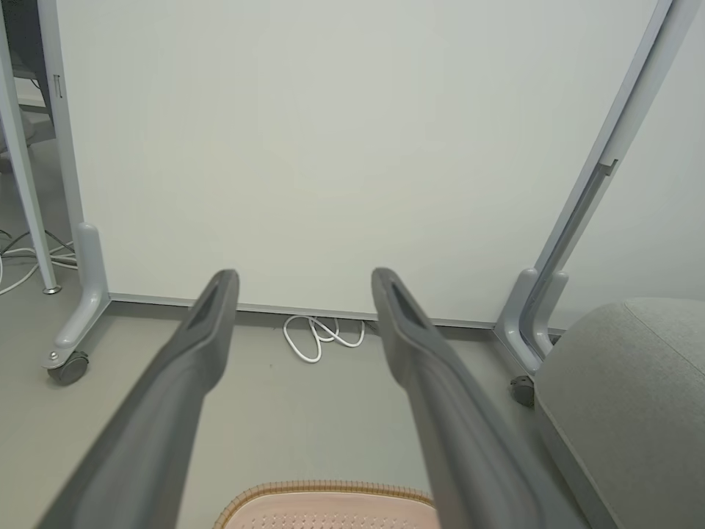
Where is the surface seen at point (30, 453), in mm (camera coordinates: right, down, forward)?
(-507, 302, 509)

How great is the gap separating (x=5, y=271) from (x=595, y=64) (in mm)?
1414

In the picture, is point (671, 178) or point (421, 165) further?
point (671, 178)

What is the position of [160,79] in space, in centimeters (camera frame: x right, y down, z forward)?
(-31.9, -30.9, 55.7)

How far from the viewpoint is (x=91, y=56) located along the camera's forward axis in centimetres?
52.2

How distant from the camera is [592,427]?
0.57 metres

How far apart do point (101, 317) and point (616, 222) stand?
1.19 m

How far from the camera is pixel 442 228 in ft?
2.56

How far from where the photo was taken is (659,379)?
1.615 ft

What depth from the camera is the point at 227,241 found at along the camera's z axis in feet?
2.38

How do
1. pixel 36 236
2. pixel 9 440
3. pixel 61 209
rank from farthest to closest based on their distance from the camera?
pixel 61 209
pixel 36 236
pixel 9 440

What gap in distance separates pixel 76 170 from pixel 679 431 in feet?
3.25

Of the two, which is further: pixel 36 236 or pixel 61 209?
pixel 61 209

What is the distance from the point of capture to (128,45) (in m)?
0.52

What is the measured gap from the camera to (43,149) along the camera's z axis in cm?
163.4

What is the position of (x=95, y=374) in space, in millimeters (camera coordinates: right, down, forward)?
(-503, 218, 659)

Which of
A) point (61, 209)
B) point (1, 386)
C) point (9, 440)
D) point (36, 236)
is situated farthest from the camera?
point (61, 209)

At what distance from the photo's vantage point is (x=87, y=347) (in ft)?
2.32

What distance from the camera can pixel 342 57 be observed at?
584 millimetres

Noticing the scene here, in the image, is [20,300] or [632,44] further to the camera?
[20,300]

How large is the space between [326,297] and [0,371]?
26.25 inches

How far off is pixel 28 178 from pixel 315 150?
654 mm

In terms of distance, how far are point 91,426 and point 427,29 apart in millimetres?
873
